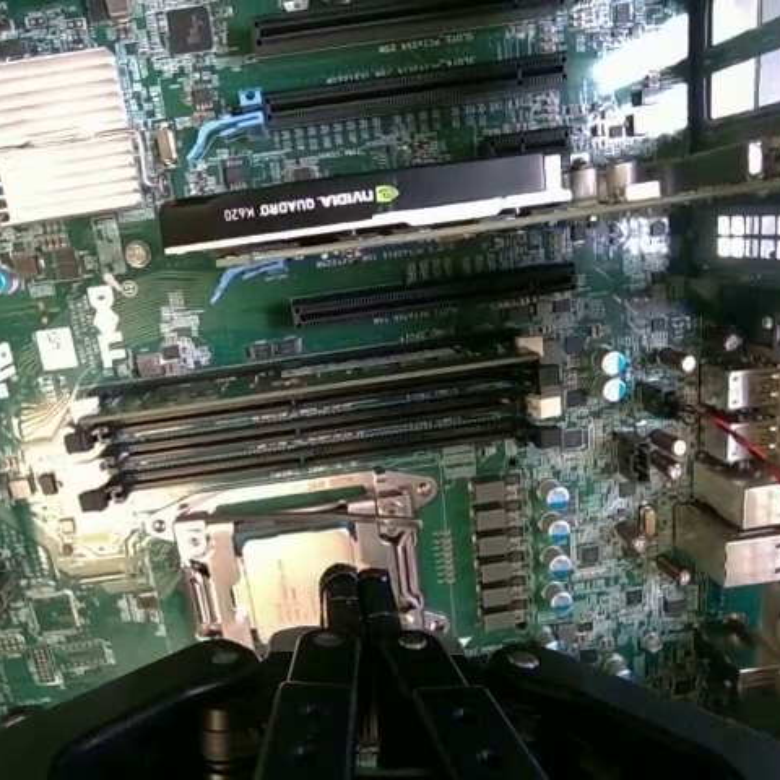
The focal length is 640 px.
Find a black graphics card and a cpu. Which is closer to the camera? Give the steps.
Black graphics card: at (372, 205), depth ≈ 13.3 cm
Cpu: at (280, 576), depth ≈ 22.4 cm
Depths: 13.3 < 22.4
Closer: black graphics card
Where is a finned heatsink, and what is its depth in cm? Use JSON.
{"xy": [56, 130], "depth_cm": 18.4}
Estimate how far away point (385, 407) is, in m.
0.214
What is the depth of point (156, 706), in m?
0.086
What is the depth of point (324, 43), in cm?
18.4
